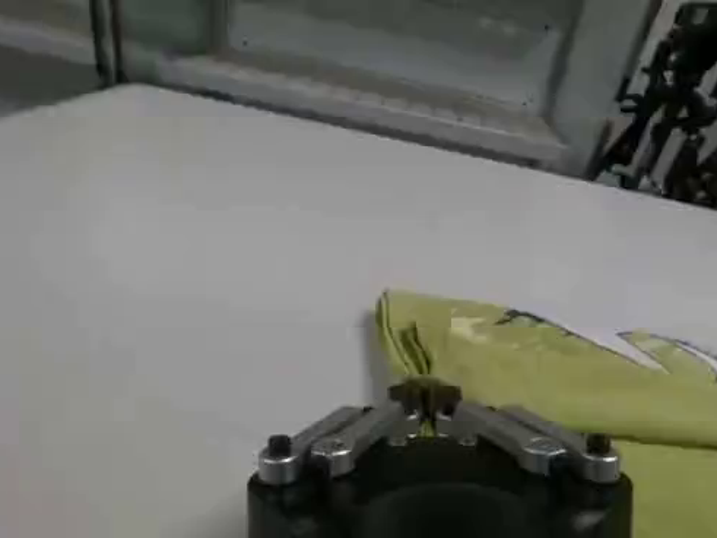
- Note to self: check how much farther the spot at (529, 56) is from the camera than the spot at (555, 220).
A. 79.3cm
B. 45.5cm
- A. 79.3cm
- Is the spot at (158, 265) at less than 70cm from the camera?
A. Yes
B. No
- A. Yes
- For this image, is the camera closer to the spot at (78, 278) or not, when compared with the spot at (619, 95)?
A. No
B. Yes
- B. Yes
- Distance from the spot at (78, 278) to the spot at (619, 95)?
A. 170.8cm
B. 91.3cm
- B. 91.3cm
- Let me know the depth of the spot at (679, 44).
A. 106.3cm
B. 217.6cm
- A. 106.3cm
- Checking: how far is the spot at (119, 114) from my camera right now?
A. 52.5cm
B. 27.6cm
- A. 52.5cm
